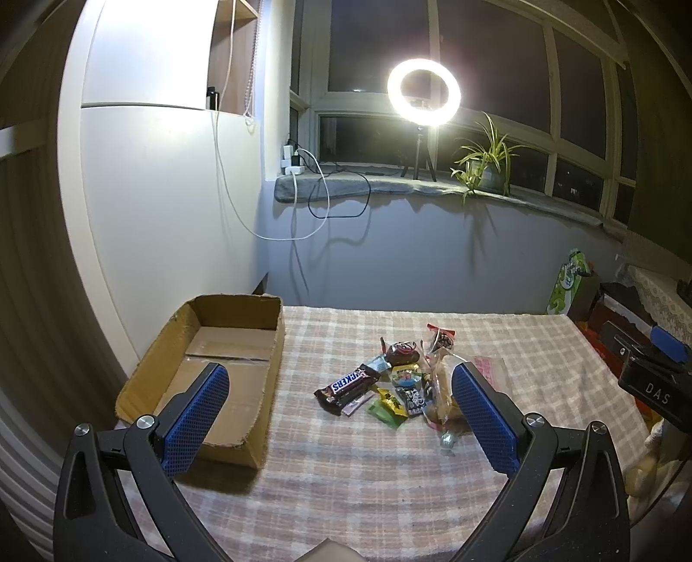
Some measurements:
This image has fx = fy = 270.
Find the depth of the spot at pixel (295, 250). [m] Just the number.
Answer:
0.886
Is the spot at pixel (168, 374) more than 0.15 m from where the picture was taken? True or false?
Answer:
True
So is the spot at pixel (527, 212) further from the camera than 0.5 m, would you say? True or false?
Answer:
True
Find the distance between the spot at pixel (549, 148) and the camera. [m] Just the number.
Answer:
1.170
